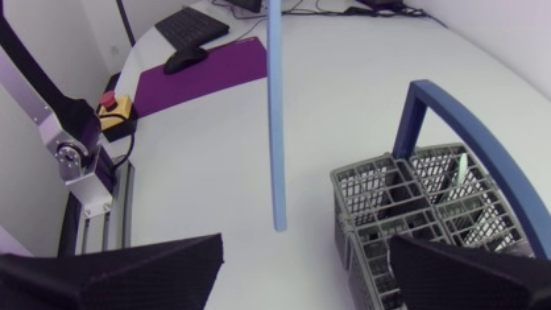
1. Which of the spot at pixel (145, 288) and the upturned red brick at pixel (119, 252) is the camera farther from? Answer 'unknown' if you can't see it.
unknown
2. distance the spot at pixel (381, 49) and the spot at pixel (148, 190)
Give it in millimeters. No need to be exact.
608 mm.
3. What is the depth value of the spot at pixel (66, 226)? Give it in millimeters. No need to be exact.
1364 mm.
